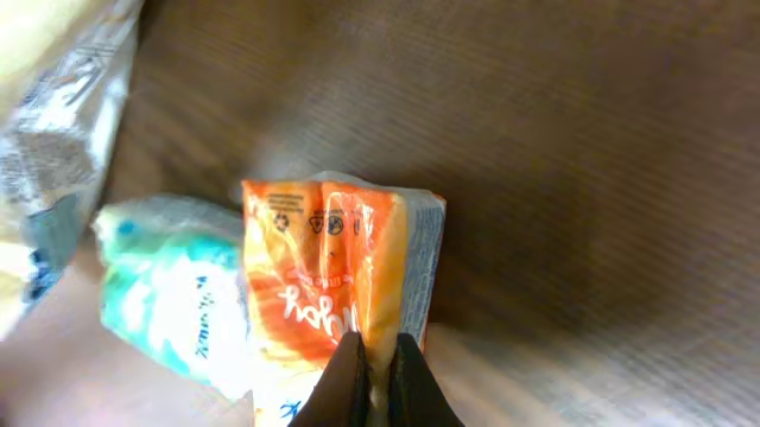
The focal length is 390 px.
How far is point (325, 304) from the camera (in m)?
0.09
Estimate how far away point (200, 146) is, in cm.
15.0
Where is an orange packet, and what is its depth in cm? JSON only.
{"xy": [344, 235], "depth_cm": 8.9}
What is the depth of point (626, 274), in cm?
8.3
